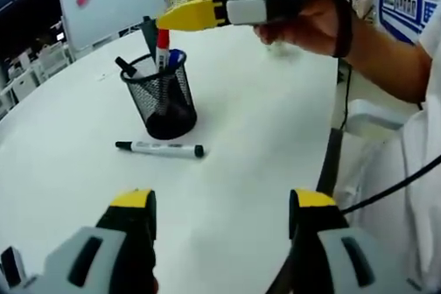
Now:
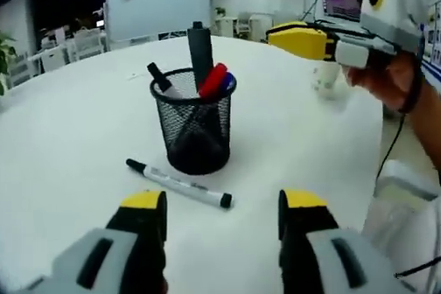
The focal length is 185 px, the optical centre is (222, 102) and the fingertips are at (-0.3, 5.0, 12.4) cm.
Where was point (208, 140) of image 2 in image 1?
[175, 108]
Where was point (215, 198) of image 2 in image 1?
[189, 150]
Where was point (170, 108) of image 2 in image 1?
[140, 89]
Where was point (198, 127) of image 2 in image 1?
[165, 99]
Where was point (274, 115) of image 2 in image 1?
[230, 80]
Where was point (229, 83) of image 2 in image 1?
[179, 56]
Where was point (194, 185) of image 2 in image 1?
[171, 145]
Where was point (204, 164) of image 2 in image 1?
[177, 128]
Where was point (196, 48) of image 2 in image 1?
[149, 38]
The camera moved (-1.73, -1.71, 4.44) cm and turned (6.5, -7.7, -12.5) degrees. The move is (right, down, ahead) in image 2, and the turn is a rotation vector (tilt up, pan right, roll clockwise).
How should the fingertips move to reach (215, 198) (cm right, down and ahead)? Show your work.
Match in image 1: (189, 150)
Lens distortion: too large to triangulate
Estimated depth ≈ 15.8 cm
Right of the camera ≈ -0.6 cm
Down from the camera ≈ 9.0 cm
Offset = (right, down, depth) - fingertips = (-0.6, 9.0, 15.8) - (-0.3, 5.0, 12.4) = (-0.3, 4.0, 3.4) cm
Between the fingers? no
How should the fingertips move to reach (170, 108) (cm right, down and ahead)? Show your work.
Match in image 1: (140, 89)
Lens distortion: too large to triangulate
Estimated depth ≈ 16.1 cm
Right of the camera ≈ -4.7 cm
Down from the camera ≈ 0.6 cm
Offset = (right, down, depth) - fingertips = (-4.7, 0.6, 16.1) - (-0.3, 5.0, 12.4) = (-4.4, -4.4, 3.7) cm
Between the fingers? no
